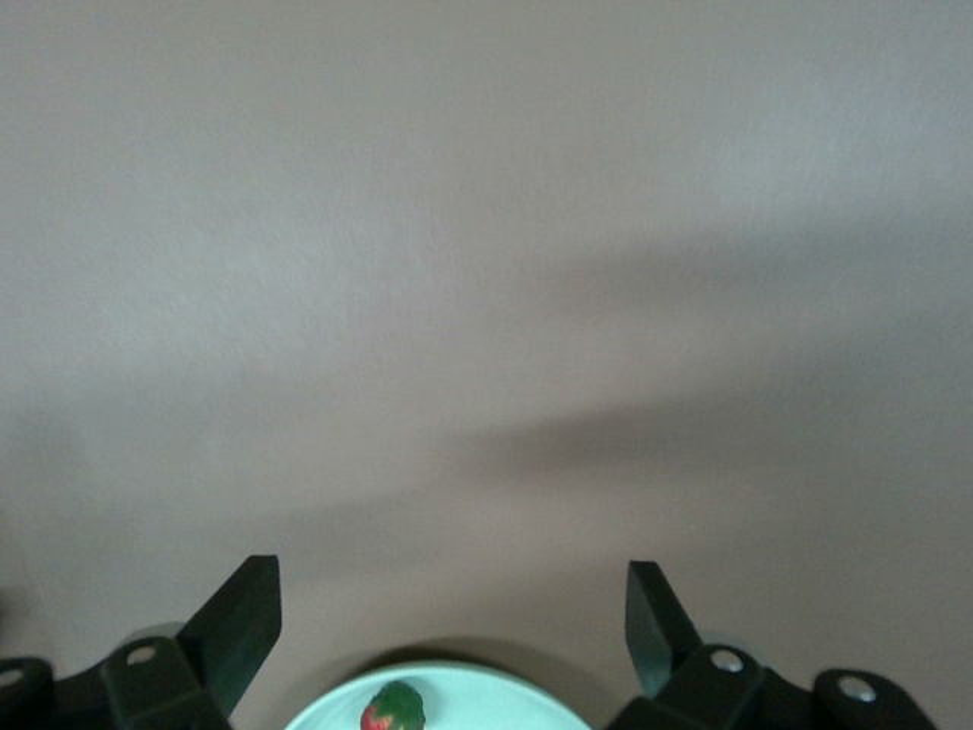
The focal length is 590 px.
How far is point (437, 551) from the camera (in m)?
0.298
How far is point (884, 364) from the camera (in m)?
0.275
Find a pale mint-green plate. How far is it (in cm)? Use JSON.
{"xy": [464, 695], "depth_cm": 30.8}
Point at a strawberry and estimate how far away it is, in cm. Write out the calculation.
Pixel: (393, 707)
Endpoints: (368, 705), (421, 705)
Span in the image = 421 - 368 = 53 px
Actual span ≈ 2.6 cm
Depth = focal length · actual span / span in the image = 590 · 2.6 / 53 = 28.9 cm
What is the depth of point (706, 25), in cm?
25.3
